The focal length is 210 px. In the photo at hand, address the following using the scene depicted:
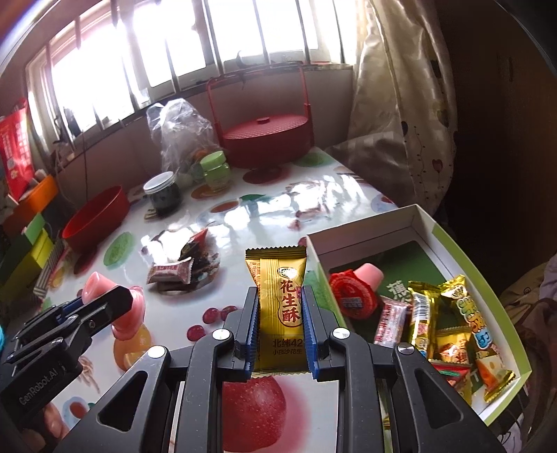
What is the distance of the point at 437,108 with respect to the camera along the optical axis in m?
0.39

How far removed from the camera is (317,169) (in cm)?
39.6

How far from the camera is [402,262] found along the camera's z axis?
20.6 cm

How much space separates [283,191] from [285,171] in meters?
0.08

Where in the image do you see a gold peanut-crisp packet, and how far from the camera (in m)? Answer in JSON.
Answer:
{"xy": [279, 279], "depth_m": 0.121}

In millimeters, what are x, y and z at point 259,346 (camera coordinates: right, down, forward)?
(-9, 54, 96)

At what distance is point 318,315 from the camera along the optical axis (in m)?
0.09

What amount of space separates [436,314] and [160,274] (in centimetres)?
30.1

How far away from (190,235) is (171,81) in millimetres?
518

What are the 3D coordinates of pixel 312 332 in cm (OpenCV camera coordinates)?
(1.4, 3.9, 8.1)

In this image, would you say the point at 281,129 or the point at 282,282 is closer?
the point at 282,282

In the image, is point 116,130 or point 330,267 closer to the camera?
point 330,267

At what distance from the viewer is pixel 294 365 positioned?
0.09 meters

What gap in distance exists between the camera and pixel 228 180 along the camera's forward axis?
41.0 centimetres

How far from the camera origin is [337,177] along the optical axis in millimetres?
361

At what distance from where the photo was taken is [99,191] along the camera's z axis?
0.52 meters

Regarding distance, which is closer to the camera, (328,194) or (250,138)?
(328,194)

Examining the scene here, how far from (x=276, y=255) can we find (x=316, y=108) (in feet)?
2.14

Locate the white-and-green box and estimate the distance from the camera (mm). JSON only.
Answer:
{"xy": [423, 228], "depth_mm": 216}
